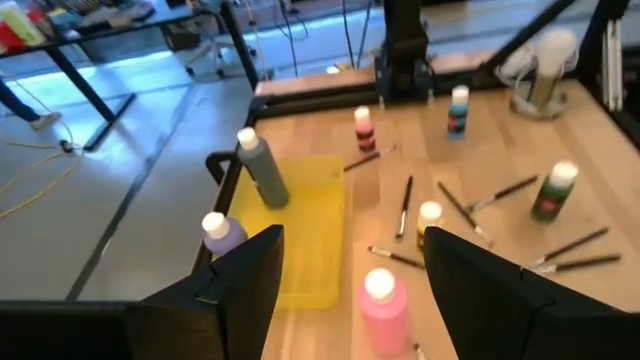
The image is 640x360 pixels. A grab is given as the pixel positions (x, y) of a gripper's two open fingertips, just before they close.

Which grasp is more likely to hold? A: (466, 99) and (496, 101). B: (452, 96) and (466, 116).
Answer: B

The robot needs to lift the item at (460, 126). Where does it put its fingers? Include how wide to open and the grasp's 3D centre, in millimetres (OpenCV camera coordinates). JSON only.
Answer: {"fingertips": [[444, 106], [473, 107]], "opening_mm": 50, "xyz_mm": [245, -139, 582]}

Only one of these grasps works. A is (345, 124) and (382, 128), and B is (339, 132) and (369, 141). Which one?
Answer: A

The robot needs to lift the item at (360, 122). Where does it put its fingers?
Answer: [[349, 121], [379, 130]]

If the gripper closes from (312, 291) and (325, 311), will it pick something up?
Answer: Yes

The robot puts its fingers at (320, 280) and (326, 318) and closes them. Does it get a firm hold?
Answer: Yes

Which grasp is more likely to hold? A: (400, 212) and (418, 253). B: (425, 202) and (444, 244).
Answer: B

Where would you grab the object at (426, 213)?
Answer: [[409, 221], [447, 225]]

